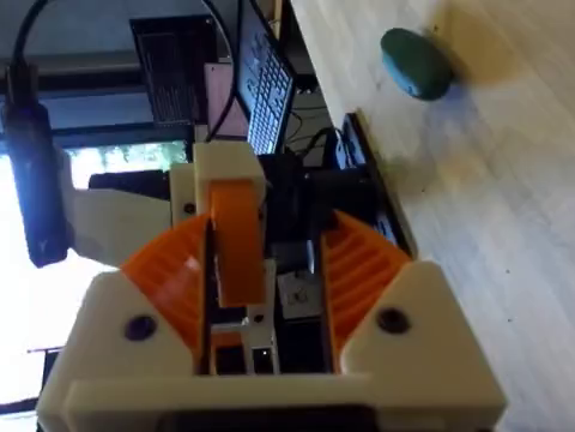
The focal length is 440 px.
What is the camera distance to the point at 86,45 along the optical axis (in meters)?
3.847

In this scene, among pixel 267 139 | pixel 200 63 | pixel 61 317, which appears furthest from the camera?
pixel 61 317

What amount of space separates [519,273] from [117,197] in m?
0.272

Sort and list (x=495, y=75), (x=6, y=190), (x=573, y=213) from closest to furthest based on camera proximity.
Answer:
(x=573, y=213)
(x=495, y=75)
(x=6, y=190)

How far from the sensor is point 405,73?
1.037 ft

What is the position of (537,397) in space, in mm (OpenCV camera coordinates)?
(142, 104, 262)

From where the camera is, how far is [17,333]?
304.1cm

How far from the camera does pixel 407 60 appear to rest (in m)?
0.315

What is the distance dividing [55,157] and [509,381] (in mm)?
337

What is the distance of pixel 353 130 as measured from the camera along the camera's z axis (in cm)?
49.8

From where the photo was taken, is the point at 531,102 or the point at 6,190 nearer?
the point at 531,102

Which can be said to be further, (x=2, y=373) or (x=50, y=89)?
(x=50, y=89)

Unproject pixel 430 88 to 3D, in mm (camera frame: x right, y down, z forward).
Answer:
(96, -86, 302)

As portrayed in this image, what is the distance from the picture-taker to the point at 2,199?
11.534 feet

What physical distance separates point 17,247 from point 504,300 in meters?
3.824

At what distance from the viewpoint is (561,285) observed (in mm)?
240

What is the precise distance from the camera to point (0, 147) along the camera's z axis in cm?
375.1

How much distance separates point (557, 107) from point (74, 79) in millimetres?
4496

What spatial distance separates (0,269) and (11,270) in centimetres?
8.4

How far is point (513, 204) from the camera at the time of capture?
0.270 metres

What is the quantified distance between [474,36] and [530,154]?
0.091 meters

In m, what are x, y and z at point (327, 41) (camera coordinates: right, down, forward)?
(0.054, -0.240, 0.605)

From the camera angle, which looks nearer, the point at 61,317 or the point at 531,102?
the point at 531,102
